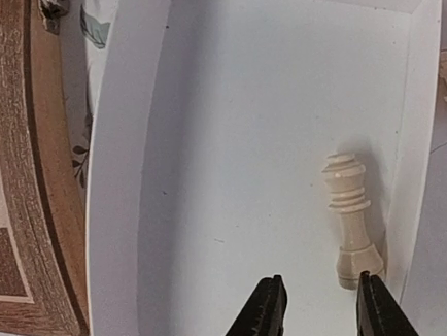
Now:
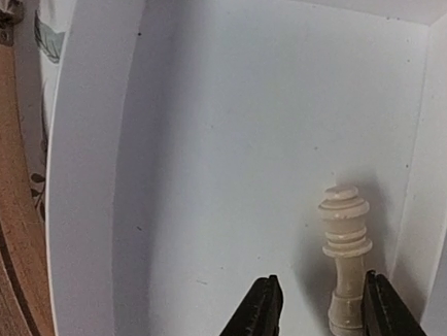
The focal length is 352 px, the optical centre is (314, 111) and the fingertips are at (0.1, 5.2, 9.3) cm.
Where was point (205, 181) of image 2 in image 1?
[224, 149]
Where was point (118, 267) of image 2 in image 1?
[146, 228]
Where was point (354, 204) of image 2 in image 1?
[352, 165]
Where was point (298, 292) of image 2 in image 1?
[305, 249]
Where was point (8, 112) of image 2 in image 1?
[55, 92]
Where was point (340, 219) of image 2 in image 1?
[340, 178]
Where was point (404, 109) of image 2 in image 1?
[393, 84]
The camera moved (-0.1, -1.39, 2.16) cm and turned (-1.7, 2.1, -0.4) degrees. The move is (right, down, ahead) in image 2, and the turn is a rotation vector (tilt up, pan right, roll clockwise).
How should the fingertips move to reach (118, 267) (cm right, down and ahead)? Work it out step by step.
Match in image 1: (146, 228)
Lens distortion: too large to triangulate
Estimated depth: about 10.5 cm
Right of the camera: about -7.1 cm
Down from the camera: about 5.7 cm
From the fingertips = (right, down, depth) - fingertips = (-7.1, 5.7, 10.5) - (0.1, 5.2, 9.3) = (-7.2, 0.5, 1.2) cm
Between the fingers? no
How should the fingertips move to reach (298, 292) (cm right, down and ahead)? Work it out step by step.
Match in image 1: (305, 249)
Lens distortion: too large to triangulate
Estimated depth: about 10.8 cm
Right of the camera: about -0.6 cm
Down from the camera: about 6.1 cm
From the fingertips = (right, down, depth) - fingertips = (-0.6, 6.1, 10.8) - (0.1, 5.2, 9.3) = (-0.7, 0.9, 1.5) cm
Between the fingers? maybe
